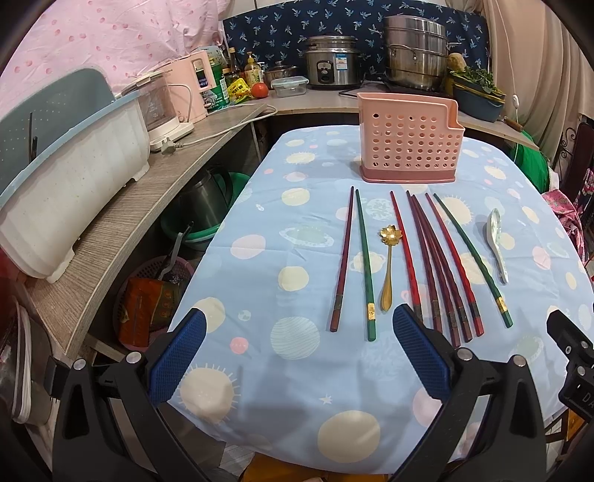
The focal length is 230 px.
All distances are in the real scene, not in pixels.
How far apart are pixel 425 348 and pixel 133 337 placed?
534 millimetres

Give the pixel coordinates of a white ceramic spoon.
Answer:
[496, 241]

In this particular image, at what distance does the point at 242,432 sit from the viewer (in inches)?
5.68

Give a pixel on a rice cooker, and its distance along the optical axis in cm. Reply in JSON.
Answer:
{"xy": [330, 71], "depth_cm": 73.7}

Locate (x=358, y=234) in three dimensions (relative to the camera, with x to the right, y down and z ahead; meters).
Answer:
(0.080, -0.008, 0.291)

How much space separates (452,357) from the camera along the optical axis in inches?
2.48

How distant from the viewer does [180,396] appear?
0.17m

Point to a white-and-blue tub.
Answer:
(67, 185)

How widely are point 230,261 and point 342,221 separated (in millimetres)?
160

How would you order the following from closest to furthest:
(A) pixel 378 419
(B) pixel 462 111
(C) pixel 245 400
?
1. (A) pixel 378 419
2. (C) pixel 245 400
3. (B) pixel 462 111

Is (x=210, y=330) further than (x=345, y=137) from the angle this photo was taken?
No

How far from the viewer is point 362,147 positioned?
35.7 centimetres

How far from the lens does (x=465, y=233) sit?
0.858 ft

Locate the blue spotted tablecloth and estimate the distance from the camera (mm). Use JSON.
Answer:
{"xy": [260, 289], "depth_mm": 254}

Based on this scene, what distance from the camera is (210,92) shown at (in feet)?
2.24

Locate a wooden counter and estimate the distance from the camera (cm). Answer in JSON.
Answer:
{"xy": [123, 230], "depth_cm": 26.6}

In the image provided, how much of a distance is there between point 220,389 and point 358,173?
38.8 cm

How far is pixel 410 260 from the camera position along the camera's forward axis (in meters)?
0.25

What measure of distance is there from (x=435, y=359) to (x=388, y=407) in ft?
0.43

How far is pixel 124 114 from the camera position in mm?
280

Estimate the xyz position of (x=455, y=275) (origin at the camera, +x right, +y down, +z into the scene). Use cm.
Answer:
(18.9, 4.2, 22.4)

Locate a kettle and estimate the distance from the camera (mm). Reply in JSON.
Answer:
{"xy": [204, 197], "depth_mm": 600}

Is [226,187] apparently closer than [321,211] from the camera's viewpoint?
No
